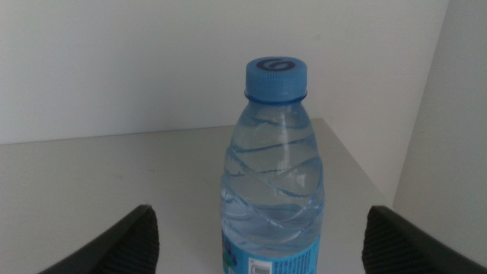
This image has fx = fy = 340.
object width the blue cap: 0.033 m
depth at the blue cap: 0.169 m
